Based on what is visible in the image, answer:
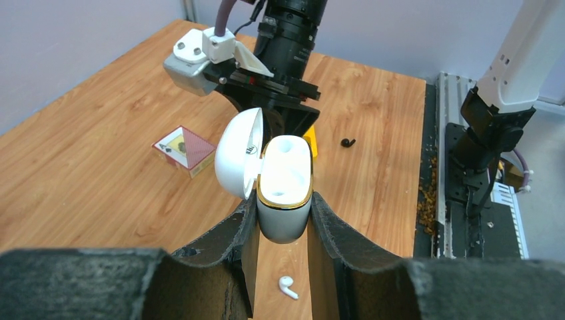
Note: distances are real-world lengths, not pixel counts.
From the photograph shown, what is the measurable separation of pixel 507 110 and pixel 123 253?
50.1 cm

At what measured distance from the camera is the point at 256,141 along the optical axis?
0.121 meters

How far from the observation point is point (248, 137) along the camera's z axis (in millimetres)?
115

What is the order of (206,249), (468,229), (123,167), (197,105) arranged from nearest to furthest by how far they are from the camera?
(206,249), (468,229), (123,167), (197,105)

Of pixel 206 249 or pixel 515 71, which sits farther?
pixel 515 71

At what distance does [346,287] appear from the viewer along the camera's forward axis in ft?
0.202

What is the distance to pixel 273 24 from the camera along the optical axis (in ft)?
0.879

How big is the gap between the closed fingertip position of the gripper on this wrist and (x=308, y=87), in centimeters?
18.2

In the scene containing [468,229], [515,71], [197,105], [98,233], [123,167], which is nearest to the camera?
[515,71]

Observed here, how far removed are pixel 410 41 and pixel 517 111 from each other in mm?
384

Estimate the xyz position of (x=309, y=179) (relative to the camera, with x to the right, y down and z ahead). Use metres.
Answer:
(0.009, 0.007, 0.114)

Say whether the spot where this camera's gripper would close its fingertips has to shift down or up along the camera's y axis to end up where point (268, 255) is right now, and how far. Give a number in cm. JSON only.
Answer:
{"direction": "down", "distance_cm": 11.0}

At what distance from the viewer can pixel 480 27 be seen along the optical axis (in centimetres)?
63.9

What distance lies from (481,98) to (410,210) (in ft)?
0.653

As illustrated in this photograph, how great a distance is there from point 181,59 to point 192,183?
27.4 cm

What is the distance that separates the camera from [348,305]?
61 mm

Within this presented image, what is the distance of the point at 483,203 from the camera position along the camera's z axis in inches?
18.05

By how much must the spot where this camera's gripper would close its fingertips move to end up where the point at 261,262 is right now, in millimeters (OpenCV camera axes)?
(-34, 117, 237)

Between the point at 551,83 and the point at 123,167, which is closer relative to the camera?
the point at 123,167

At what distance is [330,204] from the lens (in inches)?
17.88

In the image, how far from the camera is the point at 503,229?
44.2 cm

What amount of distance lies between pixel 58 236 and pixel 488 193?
0.653 metres

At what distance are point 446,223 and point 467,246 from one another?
0.042 metres

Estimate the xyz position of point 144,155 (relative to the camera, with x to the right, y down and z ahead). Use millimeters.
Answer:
(-246, -13, 492)

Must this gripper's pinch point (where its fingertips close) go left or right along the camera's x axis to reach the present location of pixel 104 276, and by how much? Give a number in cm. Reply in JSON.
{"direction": "left", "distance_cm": 1.9}

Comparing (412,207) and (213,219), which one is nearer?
(213,219)

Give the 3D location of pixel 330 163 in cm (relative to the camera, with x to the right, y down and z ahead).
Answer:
(7.5, 0.1, 51.0)
